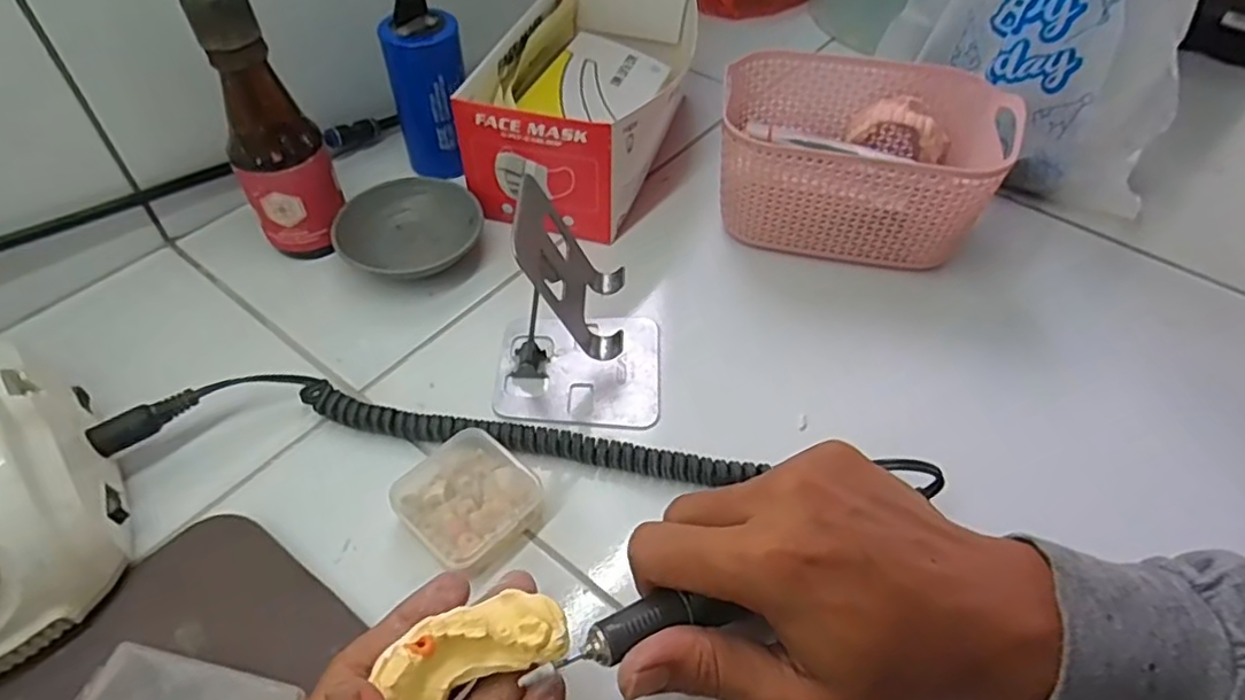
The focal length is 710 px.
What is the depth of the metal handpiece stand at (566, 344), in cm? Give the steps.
Endpoints: (528, 173), (528, 421)
Real span: about 12.6 cm
Apparent span = 421 - 173 = 248 px
Depth = focal length * real span / apparent span = 710 * 12.6 / 248 = 36.1 cm
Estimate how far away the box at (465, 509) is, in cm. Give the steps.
Endpoints: (420, 541), (516, 457)
Real span: about 6.1 cm
Apparent span = sqrt((516 - 420)^2 + (541 - 457)^2) = 128 px
Depth = focal length * real span / apparent span = 710 * 6.1 / 128 = 33.8 cm
